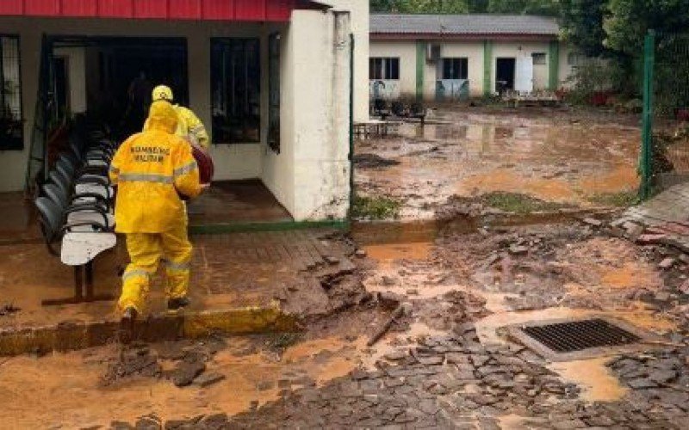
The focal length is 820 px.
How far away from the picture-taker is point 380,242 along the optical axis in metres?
10.7

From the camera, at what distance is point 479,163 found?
17.5 meters

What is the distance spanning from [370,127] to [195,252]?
1559cm

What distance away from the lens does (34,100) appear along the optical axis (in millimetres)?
12398

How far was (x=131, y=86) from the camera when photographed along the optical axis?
1323 centimetres

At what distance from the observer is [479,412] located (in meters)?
5.59

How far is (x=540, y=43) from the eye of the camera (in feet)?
134

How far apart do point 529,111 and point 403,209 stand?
82.3 feet

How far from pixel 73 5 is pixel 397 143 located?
1396 cm

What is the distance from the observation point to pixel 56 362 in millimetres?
6641

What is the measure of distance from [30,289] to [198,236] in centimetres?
256

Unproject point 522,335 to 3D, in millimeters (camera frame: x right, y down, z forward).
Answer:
(1535, 1044, 7098)

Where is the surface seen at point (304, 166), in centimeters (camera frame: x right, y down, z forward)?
(-50, -61, 1026)

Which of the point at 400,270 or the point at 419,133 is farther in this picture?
the point at 419,133

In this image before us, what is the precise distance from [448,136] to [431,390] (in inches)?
744

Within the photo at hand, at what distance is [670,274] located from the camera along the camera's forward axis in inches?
352

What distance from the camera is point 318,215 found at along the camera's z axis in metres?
10.4

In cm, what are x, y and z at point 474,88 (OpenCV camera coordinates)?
(640, -623, 4034)

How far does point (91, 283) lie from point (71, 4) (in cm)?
338

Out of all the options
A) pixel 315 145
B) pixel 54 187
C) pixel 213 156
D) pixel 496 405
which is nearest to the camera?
pixel 496 405

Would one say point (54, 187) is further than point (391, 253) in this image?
No

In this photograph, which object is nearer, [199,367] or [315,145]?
[199,367]

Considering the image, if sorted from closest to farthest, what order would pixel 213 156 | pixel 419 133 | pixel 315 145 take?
pixel 315 145, pixel 213 156, pixel 419 133
